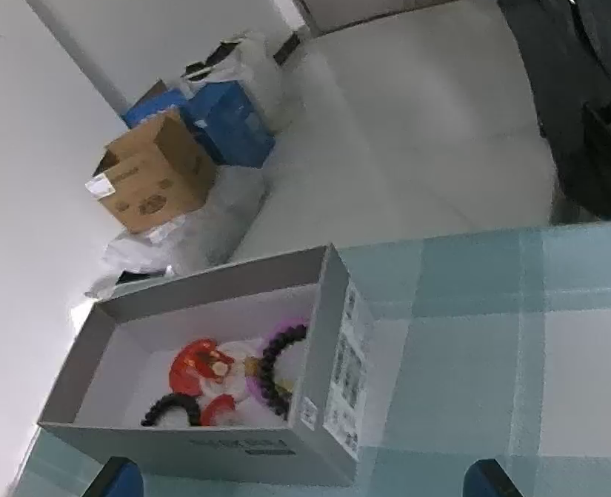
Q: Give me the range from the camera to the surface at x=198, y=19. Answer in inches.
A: 67.1 inches.
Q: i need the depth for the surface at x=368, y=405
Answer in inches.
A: 8.4 inches.
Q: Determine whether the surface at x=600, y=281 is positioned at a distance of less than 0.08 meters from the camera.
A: No.
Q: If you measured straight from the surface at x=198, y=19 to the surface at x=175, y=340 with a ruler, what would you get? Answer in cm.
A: 177.4 centimeters.
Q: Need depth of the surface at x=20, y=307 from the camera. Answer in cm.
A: 97.4 centimeters.
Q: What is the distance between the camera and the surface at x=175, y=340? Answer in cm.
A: 30.4 centimeters.
